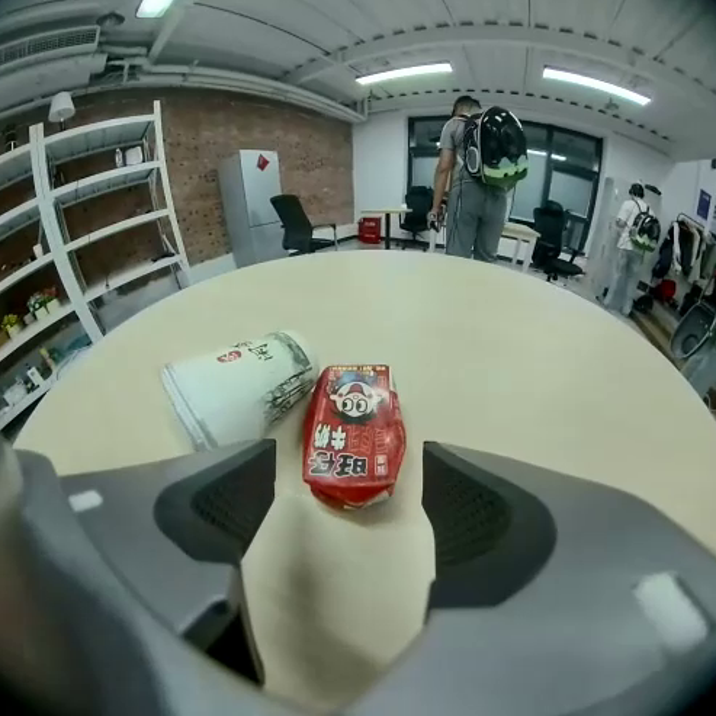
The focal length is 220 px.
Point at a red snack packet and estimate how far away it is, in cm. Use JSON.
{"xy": [352, 434], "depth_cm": 12.3}
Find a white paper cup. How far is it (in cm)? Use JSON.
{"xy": [240, 388], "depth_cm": 12.4}
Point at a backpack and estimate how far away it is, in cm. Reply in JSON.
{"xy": [472, 156], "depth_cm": 97.0}
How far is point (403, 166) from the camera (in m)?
3.744
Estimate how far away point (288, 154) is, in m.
2.836
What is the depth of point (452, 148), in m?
1.066
